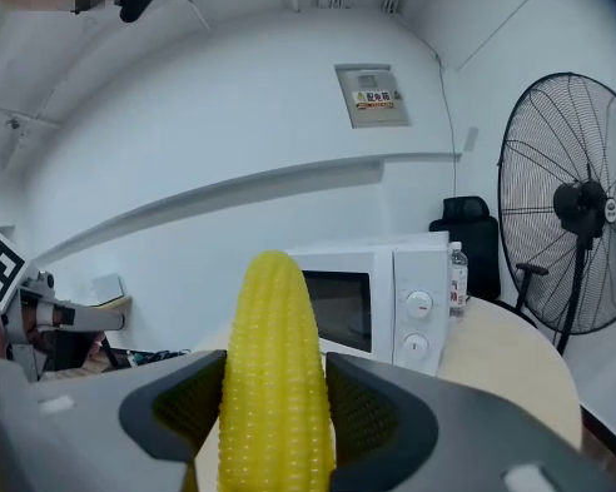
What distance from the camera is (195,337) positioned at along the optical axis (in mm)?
1384

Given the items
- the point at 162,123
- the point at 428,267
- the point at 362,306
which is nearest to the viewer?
the point at 428,267

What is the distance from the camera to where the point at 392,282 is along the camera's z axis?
291mm

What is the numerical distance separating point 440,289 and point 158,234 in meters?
1.807

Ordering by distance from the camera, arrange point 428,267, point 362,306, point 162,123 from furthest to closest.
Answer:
point 162,123 → point 362,306 → point 428,267

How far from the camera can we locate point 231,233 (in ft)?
4.395

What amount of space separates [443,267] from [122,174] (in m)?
2.088

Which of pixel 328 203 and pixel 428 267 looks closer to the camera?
pixel 428 267

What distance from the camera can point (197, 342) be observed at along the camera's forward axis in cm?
138.3

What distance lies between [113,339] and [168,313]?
1103 millimetres

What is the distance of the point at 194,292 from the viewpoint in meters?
1.355

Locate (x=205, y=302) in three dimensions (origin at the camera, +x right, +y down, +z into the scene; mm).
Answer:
(-836, 462, 1366)

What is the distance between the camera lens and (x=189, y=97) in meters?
1.115

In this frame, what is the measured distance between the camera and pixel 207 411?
5.4cm

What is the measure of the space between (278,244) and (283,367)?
1.310 metres

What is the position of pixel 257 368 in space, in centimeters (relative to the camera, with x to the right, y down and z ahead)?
(-2.0, 5.2, 6.8)

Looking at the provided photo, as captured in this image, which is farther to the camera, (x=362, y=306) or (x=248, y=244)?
(x=248, y=244)

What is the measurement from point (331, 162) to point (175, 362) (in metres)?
1.355

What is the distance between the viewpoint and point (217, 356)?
0.070 m

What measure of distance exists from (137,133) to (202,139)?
712mm

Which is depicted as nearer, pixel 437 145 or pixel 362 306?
pixel 362 306

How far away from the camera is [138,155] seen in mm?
1125

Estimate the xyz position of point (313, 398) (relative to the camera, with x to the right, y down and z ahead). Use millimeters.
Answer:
(4, 63, 65)
